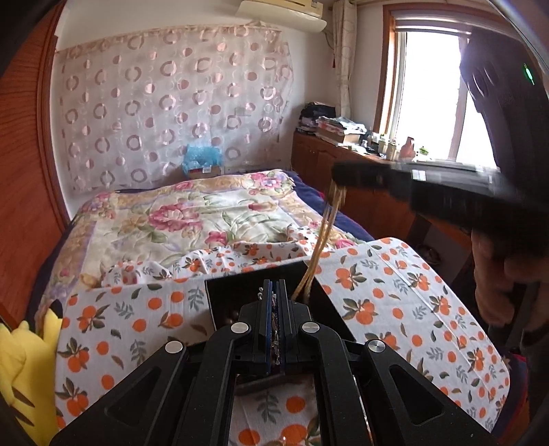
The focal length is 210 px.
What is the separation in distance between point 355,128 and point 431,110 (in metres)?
0.737

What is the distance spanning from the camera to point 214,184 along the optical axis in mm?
1259

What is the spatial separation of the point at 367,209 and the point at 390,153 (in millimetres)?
527

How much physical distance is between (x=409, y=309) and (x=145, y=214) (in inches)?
44.91

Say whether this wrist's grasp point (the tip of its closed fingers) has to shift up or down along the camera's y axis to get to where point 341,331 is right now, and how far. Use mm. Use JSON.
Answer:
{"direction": "down", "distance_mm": 70}

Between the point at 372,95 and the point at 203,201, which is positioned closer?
the point at 203,201

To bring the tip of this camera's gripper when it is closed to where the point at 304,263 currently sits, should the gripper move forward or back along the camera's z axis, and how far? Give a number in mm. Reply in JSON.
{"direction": "forward", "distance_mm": 137}

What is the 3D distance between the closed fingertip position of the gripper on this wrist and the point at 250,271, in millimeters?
120

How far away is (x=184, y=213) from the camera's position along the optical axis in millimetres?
991

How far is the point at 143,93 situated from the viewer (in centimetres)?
123.3

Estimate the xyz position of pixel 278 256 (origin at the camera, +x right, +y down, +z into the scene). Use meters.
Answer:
(0.015, 0.078, 0.723)

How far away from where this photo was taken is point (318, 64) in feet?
5.617

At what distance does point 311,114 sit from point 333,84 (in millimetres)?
472

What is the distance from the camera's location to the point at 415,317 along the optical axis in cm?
26.5

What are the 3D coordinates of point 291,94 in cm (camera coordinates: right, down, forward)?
(18.1, -143.5, 183.3)

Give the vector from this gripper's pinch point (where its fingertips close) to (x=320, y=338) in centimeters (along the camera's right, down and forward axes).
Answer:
(1.8, 0.4, -6.0)

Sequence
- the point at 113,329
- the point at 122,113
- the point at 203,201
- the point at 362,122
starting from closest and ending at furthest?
the point at 113,329 < the point at 203,201 < the point at 122,113 < the point at 362,122

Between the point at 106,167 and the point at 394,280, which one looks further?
the point at 106,167

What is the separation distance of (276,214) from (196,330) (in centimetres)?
84.6

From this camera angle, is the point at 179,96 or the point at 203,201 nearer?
the point at 203,201

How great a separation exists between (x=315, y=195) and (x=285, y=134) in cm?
113.1

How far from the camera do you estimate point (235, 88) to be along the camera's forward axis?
1.589m

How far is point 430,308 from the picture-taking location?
0.277 metres

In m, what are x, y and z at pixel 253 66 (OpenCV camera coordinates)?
(-0.192, -1.556, 1.514)

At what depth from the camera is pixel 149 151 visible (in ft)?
5.107

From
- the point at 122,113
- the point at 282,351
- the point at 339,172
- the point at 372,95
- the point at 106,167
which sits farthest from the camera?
the point at 372,95

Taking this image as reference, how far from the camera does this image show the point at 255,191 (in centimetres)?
126.0
